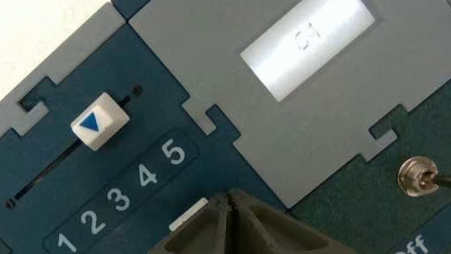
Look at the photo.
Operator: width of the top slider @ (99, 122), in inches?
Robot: Probably around 0.8 inches.
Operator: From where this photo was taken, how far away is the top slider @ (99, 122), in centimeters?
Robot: Close to 14.1 centimeters.
